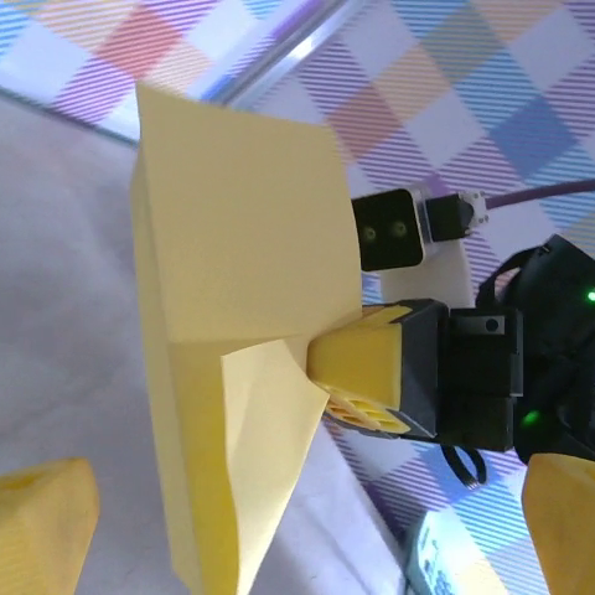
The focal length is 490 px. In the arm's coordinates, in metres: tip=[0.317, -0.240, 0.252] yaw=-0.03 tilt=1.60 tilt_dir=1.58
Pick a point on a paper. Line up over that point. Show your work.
Paper: pixel (249, 265)
Spot straight below the gripper: left of the image
Gap right in the image ≈ -0.021 m, ignoring height (the point only appears right of the landing spot because of the viewpoint)
Gap up in the image ≈ 0.092 m
Image right, in the arm's axes = (cos(yaw), sin(yaw)) = (cos(-0.03), sin(-0.03)) = (1.000, -0.030)
Image up, in the arm's axes = (-sin(yaw), cos(yaw)) = (0.030, 1.000)
Move = gap right * image right + gap up * image up = -0.021 * (1.000, -0.030) + 0.092 * (0.030, 1.000) = (-0.018, 0.093) m
Target = tip + move = (0.317, -0.240) + (-0.018, 0.093) = (0.299, -0.147) m
Length of the move = sqrt((-0.018)^2 + 0.093^2) = 0.095 m
Lined up to begin with (within 0.02 m)? 0.095 >= 0.02, so no
